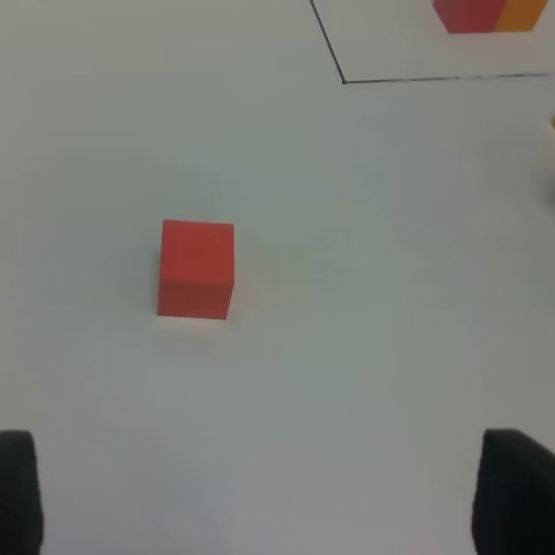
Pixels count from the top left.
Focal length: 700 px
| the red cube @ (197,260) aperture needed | 0.039 metres |
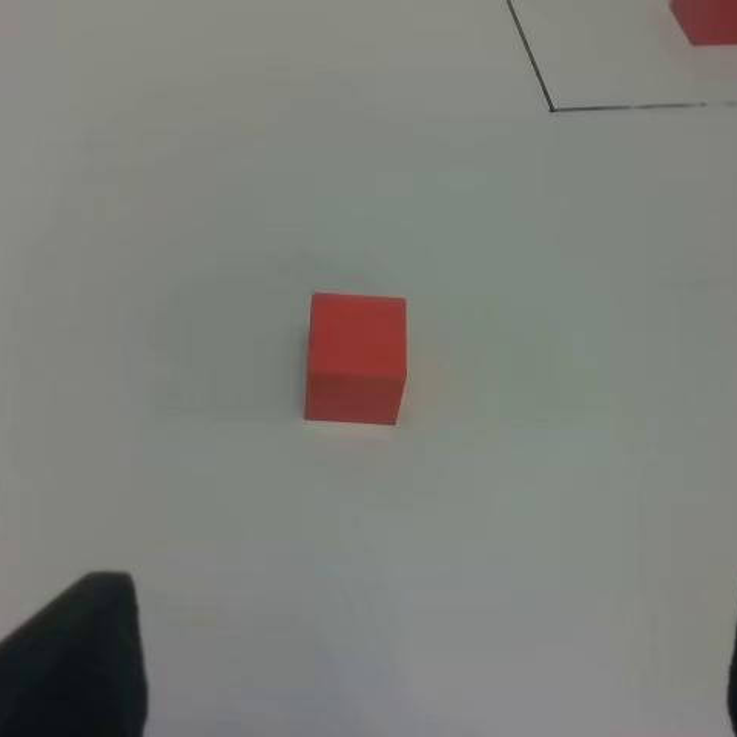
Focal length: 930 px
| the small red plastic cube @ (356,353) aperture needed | 0.039 metres |
